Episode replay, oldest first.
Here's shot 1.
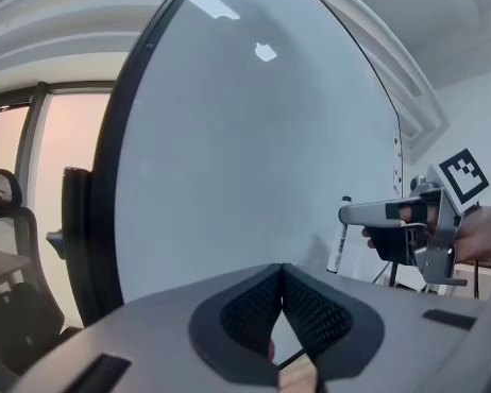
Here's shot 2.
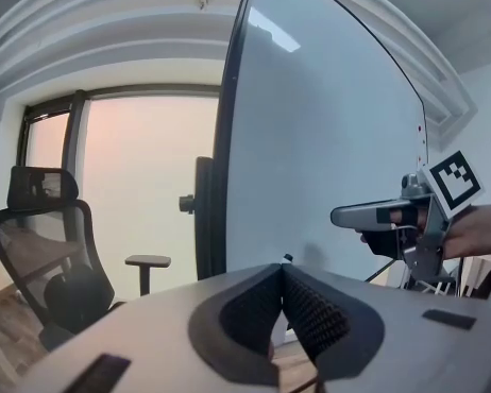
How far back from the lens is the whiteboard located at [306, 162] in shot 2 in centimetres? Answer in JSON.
{"value_cm": 25.7}
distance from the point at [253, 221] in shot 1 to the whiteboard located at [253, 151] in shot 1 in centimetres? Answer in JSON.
{"value_cm": 7.9}
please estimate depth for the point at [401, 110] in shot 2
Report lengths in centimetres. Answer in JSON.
{"value_cm": 40.8}
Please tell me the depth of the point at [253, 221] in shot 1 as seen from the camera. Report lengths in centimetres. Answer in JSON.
{"value_cm": 18.0}
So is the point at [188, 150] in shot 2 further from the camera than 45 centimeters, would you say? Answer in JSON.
{"value": true}
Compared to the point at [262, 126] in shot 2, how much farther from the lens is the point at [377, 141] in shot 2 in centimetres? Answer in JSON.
{"value_cm": 12.6}
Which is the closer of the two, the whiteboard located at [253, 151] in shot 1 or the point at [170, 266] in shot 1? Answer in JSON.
{"value": "point at [170, 266] in shot 1"}
